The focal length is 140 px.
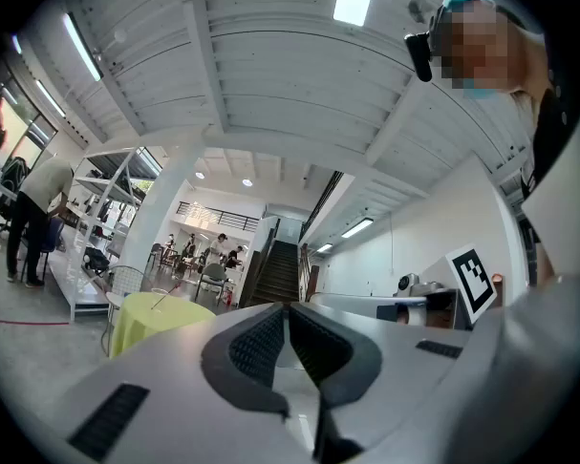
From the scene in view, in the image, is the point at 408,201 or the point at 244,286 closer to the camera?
the point at 408,201

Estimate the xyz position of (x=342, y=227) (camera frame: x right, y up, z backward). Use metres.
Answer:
(1.462, 0.121, -3.892)

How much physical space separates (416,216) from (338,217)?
1709 millimetres

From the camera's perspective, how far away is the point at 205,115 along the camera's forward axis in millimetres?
1505

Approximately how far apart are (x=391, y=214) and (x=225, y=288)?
385.7cm

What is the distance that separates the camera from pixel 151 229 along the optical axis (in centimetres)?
121.8

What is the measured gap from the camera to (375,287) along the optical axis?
8.550 ft

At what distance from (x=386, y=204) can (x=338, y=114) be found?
2.01m

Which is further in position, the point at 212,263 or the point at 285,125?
the point at 212,263

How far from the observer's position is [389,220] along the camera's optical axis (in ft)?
8.88

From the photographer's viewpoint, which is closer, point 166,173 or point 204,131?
point 166,173

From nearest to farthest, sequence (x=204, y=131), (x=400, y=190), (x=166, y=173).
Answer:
1. (x=166, y=173)
2. (x=204, y=131)
3. (x=400, y=190)

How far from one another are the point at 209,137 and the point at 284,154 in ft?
3.58

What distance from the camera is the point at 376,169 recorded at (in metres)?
1.65

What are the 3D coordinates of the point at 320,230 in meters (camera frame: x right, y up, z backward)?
(0.835, 0.040, -3.889)

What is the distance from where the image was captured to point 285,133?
167.7cm

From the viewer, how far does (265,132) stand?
1650 millimetres

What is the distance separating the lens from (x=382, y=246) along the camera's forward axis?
9.052 feet

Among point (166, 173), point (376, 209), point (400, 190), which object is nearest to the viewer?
point (166, 173)

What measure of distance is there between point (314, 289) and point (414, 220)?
2.33 m

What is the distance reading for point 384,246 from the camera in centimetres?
270.2

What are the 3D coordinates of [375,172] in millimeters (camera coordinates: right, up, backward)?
(1140, 789, -1679)

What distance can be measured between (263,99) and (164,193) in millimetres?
1568
